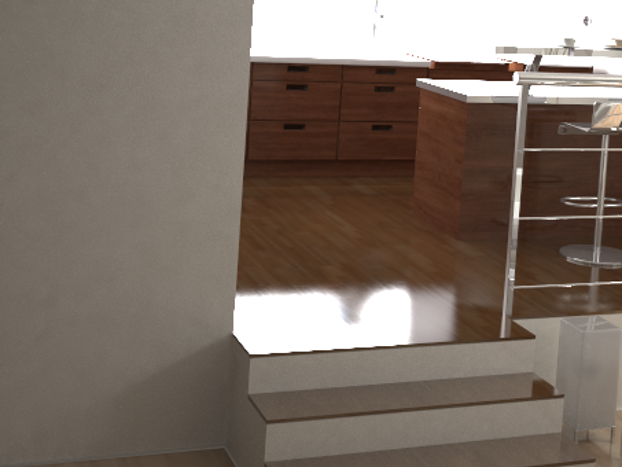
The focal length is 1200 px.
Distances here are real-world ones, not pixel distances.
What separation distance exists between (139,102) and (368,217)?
105 inches

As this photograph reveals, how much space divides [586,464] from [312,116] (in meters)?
3.79

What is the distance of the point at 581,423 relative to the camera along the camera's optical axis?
5104mm

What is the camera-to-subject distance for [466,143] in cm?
642

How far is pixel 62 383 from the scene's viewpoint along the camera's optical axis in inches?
185

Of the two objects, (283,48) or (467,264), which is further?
(283,48)

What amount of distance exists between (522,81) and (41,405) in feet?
7.46

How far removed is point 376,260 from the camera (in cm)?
605

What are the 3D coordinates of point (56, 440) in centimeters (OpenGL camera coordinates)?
(-93, -74, -474)

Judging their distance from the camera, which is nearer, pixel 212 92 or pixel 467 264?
pixel 212 92

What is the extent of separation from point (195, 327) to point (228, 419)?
399 mm

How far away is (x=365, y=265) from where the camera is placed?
594 cm

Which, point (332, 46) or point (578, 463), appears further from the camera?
point (332, 46)

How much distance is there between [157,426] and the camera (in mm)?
4854

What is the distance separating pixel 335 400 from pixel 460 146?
7.30 feet

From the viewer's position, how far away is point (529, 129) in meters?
6.52

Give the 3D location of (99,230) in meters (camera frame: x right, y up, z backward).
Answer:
(-0.78, 0.02, -4.59)

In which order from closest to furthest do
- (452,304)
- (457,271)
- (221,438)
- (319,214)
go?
1. (221,438)
2. (452,304)
3. (457,271)
4. (319,214)

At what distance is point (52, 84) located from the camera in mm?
4404

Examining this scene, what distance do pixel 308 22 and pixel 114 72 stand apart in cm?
397

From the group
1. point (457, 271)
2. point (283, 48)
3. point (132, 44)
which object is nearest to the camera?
point (132, 44)

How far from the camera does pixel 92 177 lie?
453 cm

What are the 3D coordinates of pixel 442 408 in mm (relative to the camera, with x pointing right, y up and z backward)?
(496, -641, -4664)
